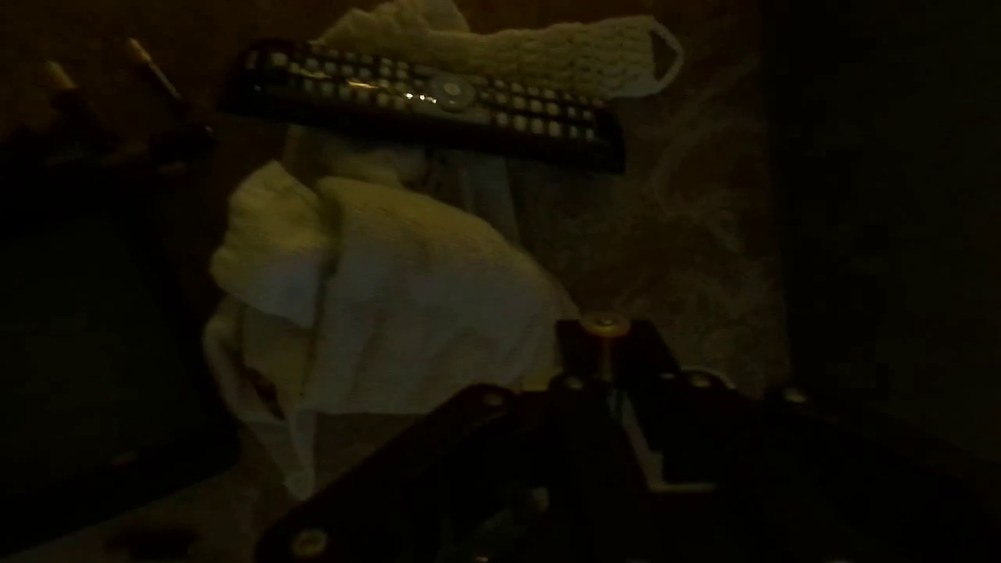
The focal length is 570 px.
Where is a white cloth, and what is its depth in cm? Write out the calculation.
Location: (387, 307)
Endpoints: (212, 369), (490, 226)
Size in pixels = √((490 − 212)² + (369 − 226)²) = 313 px
Actual size ≈ 16.9 cm
Depth = focal length × actual size ÷ size in pixels = 570 × 16.9 ÷ 313 = 30.8 cm
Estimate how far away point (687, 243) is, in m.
0.36
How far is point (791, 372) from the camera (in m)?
0.39
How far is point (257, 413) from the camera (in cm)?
32.3
